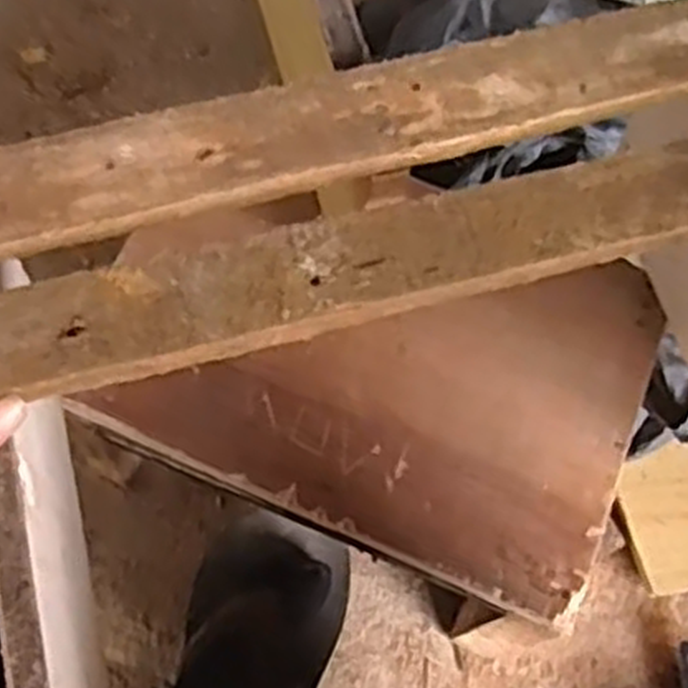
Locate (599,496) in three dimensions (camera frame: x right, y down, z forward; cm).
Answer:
(14.1, 8.5, 56.3)

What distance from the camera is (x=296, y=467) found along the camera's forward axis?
0.559 m

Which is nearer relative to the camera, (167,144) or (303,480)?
(167,144)

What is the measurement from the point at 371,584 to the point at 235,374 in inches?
9.98

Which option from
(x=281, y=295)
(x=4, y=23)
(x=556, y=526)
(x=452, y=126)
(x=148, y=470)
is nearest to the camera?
(x=281, y=295)

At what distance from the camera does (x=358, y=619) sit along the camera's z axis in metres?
0.740

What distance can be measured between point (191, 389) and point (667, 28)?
312mm

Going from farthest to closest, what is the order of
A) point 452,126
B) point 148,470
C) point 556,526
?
point 148,470 → point 556,526 → point 452,126

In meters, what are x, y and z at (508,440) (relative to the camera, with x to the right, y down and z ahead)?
(0.092, 0.054, 0.566)

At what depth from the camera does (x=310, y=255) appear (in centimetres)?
41.8

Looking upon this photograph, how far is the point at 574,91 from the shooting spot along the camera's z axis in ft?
1.515

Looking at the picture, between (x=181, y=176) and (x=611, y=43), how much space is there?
0.213 m

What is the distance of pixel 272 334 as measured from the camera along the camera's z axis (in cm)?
40.7

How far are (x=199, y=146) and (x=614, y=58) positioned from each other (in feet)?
0.656

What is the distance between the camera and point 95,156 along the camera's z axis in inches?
16.96

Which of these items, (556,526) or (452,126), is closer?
(452,126)

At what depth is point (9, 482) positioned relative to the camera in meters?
0.389

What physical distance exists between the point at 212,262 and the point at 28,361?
0.280ft

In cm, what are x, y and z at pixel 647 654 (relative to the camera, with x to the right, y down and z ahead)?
(22.1, 22.7, 74.8)

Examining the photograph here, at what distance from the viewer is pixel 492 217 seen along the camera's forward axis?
1.412 feet

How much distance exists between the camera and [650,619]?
755mm

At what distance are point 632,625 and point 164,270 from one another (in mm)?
506
